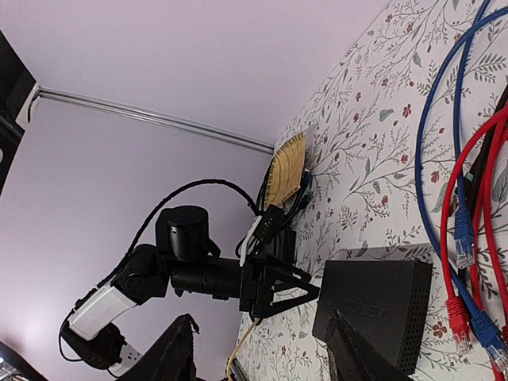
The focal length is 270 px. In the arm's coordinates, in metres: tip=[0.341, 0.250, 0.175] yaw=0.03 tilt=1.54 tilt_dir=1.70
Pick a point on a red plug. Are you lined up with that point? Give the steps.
Red plug: at (457, 315)
Spot straight below the gripper: (473, 330)
Error right in the image ≈ -0.008 m
Error up in the image ≈ 0.019 m
Image right, in the arm's axes = (cos(yaw), sin(yaw)) = (cos(0.03), sin(0.03)) = (1.000, 0.030)
Image up, in the arm's axes = (-sin(yaw), cos(yaw)) = (-0.030, 1.000)
Move = error right × image right + error up × image up = -0.008 × (1.000, 0.030) + 0.019 × (-0.030, 1.000) = (-0.009, 0.019) m
Target = tip + move = (0.341, 0.250) + (-0.009, 0.019) = (0.332, 0.269) m
Distance to move = √((-0.009)² + 0.019²) = 0.021 m
Lined up (within 0.02 m)? 0.021 ≥ 0.02, so no
